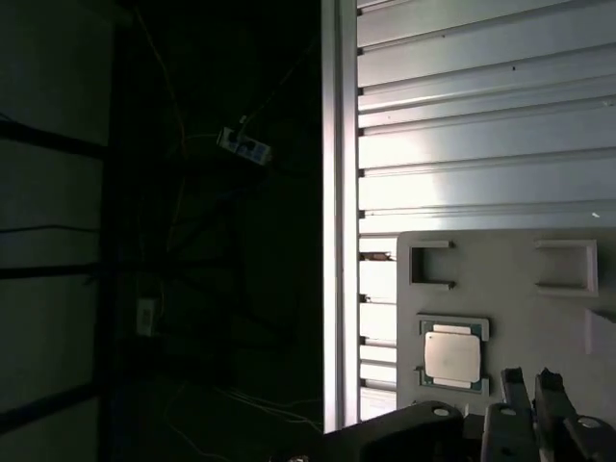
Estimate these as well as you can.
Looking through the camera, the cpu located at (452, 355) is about 11.4 in away.
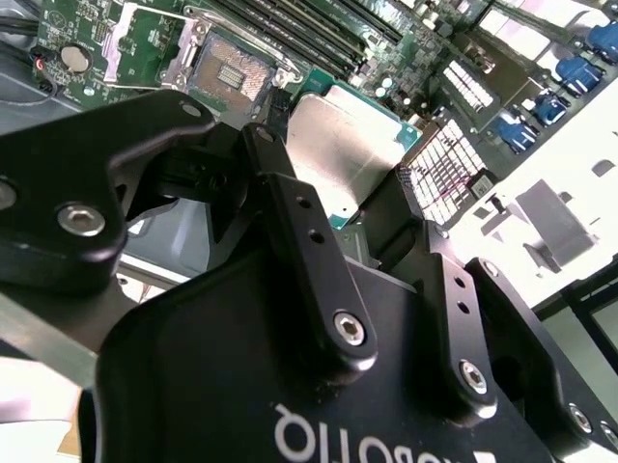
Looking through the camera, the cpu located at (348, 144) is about 5.9 in away.
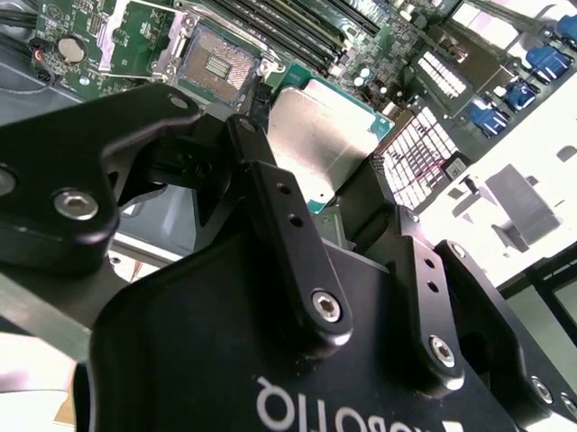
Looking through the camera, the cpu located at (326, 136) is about 5.9 in away.
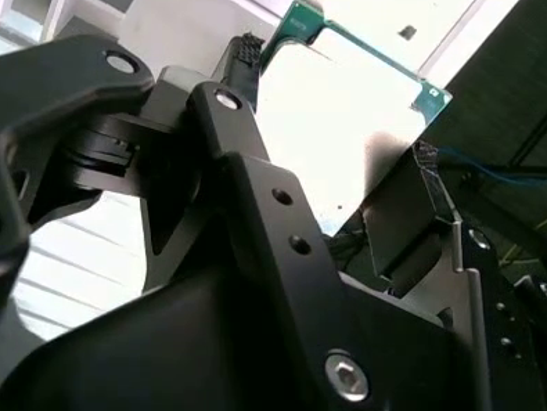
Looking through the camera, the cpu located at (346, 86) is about 5.8 in away.
